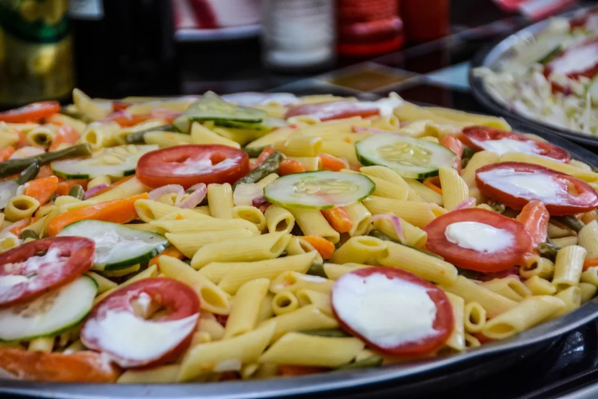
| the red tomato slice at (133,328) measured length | 5 cm |
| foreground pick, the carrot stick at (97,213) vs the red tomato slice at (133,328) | the red tomato slice |
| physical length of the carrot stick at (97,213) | 6 cm |
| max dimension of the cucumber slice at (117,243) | 5 cm |
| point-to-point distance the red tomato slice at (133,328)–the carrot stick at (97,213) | 11 cm |
